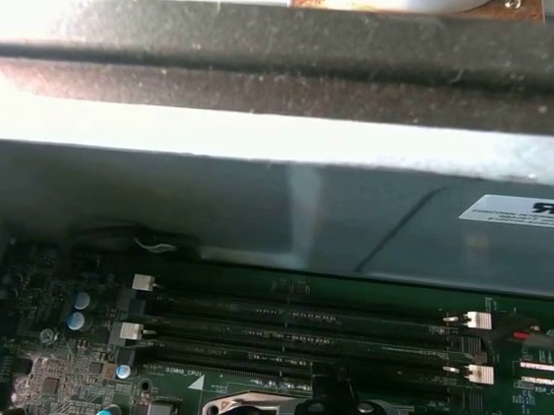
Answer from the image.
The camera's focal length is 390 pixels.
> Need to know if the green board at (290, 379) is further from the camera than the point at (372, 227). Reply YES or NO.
YES.
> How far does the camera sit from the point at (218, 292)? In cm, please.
18.0 centimetres.
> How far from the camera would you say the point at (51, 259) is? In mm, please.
190 millimetres.
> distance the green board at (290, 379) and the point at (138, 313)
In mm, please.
71 millimetres.
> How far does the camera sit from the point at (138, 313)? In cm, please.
16.5 centimetres.
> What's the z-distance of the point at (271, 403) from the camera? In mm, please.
165 millimetres.
